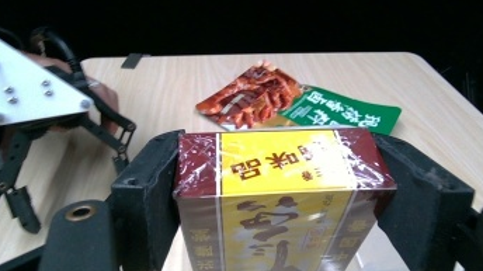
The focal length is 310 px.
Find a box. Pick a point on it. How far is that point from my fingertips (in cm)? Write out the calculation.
Where the fingertips would meet: at (269, 147), depth ~ 11.2 cm
Box: at (284, 193), depth ~ 7.3 cm
Ahead = object depth - fingertip depth = 7.3 - 11.2 = -3.9 cm
Right of the fingertips ~ 0.0 cm
Down from the fingertips ~ 0.9 cm
Total distance = sqrt(ahead**2 + right**2 + down**2) = sqrt((-3.9)**2 + 0.0**2 + 0.9**2) = 4.0 cm
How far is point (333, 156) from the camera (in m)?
0.081
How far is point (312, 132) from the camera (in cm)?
8.5
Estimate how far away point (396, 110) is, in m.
0.398
